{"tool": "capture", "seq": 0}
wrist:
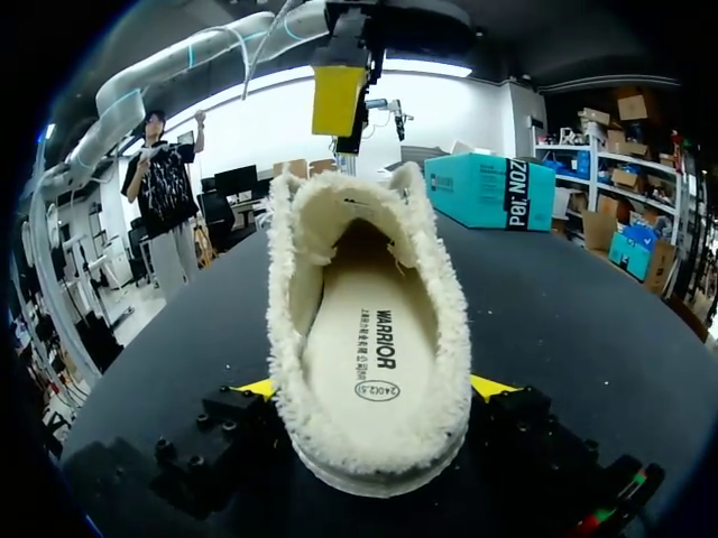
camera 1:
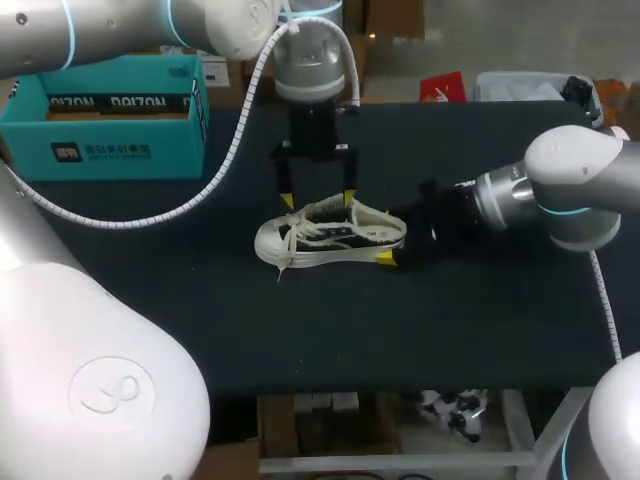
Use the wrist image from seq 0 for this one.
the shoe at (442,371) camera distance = 6.7 centimetres
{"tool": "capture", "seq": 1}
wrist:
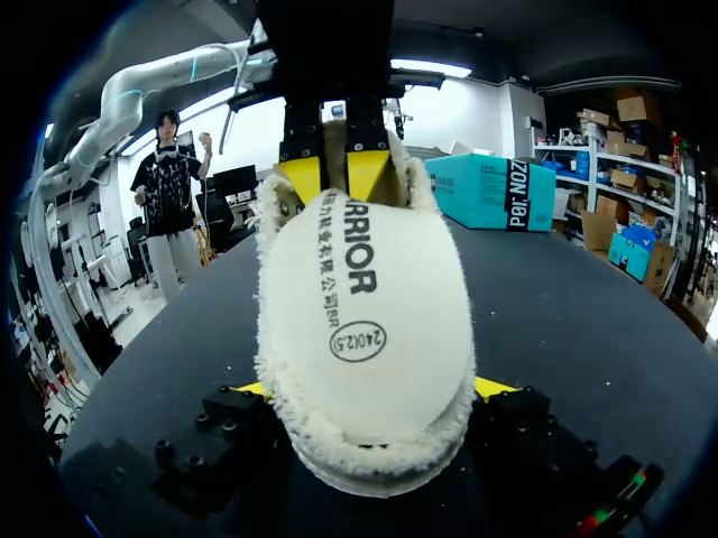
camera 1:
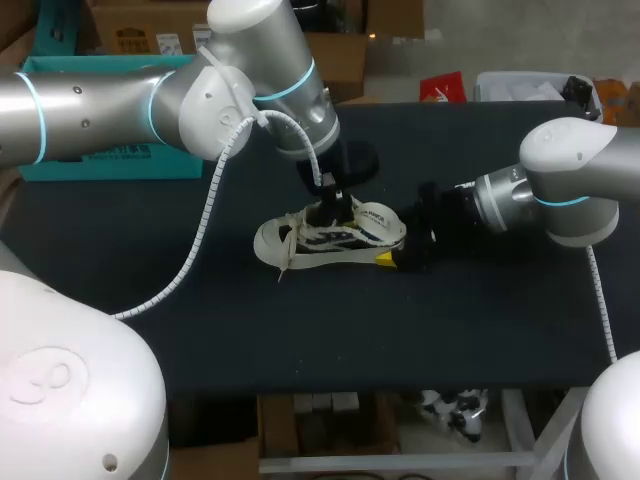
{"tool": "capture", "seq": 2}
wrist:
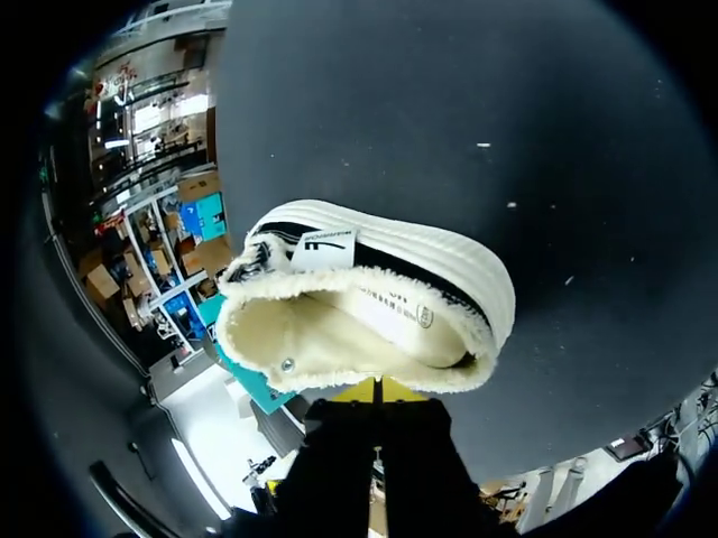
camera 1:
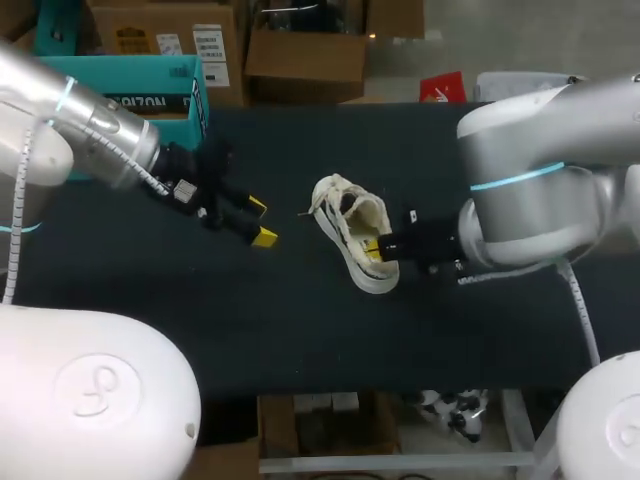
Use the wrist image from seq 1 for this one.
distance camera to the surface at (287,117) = 10.9 centimetres
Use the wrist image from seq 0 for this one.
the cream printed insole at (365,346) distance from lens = 10.2 centimetres
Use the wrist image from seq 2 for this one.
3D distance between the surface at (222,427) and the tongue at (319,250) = 384.2 centimetres
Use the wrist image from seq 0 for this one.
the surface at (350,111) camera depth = 9.3 centimetres
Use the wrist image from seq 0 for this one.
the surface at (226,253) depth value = 36.7 centimetres
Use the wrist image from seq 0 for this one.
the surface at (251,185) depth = 255.6 centimetres
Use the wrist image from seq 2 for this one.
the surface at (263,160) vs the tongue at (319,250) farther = the surface at (263,160)
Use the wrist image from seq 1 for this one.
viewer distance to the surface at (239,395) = 6.7 centimetres
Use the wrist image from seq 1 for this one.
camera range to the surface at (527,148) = 271.5 centimetres
